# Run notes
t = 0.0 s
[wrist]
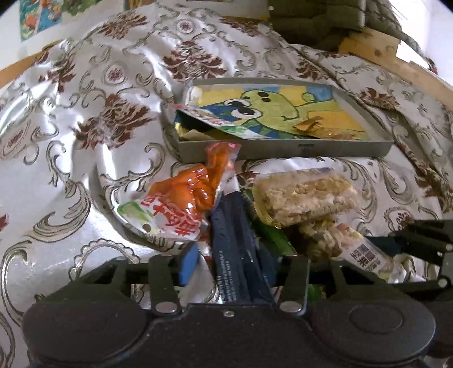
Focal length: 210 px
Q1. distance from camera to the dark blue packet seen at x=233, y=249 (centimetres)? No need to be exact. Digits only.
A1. 17

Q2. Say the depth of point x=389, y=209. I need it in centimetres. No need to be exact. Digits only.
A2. 23

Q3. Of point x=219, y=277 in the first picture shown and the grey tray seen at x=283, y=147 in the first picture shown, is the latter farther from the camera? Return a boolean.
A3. true

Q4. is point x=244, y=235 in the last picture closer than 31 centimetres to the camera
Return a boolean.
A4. true

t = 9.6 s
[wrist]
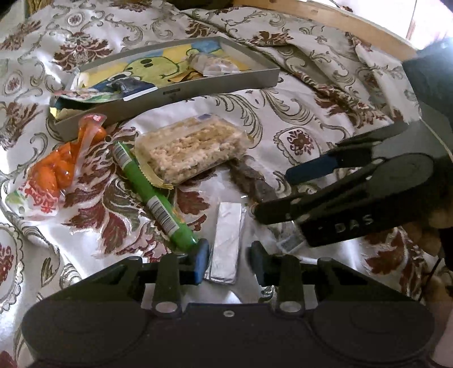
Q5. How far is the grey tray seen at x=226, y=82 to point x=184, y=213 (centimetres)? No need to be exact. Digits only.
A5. 20

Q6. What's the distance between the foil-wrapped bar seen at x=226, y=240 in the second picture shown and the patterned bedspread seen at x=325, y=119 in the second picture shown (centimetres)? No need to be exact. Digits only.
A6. 25

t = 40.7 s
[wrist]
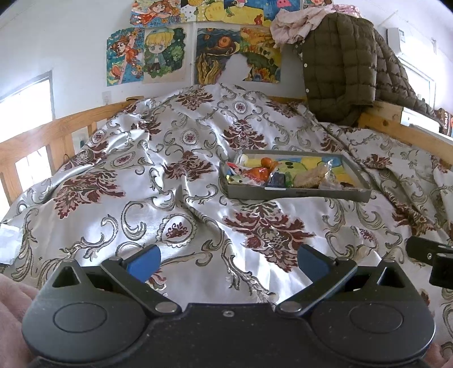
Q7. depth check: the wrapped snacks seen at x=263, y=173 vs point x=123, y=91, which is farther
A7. point x=123, y=91

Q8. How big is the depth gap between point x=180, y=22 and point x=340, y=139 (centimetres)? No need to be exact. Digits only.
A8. 18

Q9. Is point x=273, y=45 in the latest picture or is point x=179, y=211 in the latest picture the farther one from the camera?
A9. point x=273, y=45 in the latest picture

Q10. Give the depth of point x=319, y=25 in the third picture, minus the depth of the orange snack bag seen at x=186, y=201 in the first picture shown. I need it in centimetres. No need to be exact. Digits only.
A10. 53

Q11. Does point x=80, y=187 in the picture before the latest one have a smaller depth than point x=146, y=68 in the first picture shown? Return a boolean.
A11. true

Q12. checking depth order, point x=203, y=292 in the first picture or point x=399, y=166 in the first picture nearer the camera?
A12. point x=203, y=292 in the first picture

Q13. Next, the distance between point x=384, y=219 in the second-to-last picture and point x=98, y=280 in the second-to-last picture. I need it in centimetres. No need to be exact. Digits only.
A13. 13

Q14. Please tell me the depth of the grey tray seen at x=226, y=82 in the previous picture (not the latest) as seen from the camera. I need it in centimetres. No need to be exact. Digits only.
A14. 27

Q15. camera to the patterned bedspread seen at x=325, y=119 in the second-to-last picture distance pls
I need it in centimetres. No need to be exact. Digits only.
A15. 29

